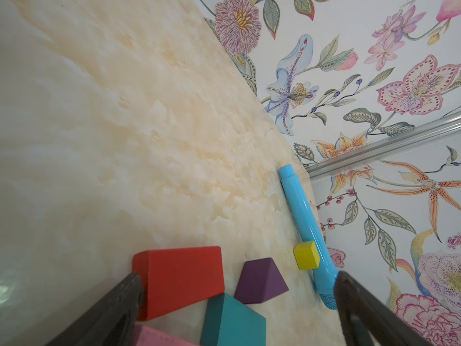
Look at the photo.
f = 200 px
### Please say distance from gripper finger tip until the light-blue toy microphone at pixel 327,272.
28.3 cm

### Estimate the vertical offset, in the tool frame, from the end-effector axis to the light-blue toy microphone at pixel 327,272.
down by 19.1 cm

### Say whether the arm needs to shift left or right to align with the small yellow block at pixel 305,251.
right

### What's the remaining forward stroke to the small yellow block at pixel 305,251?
15.6 cm

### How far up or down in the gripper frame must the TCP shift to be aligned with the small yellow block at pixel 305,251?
down by 15.1 cm

